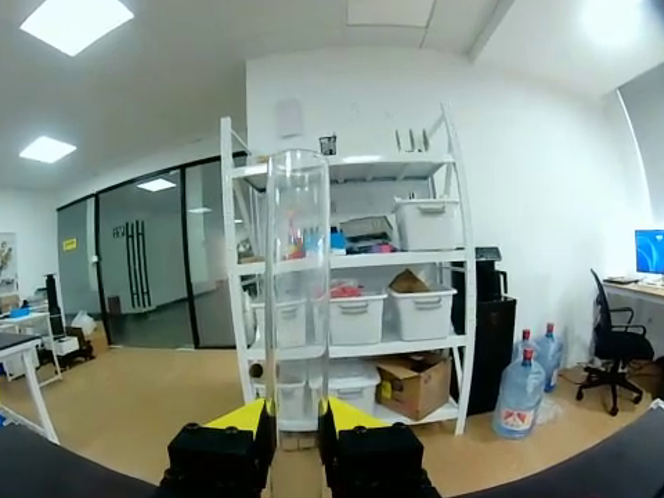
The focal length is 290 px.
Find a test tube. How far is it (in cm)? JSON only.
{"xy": [299, 204], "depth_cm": 9.4}
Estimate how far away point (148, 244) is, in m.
3.32
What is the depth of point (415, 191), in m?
1.66
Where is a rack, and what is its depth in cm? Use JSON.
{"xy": [433, 172], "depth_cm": 143.2}
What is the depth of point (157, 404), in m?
1.97
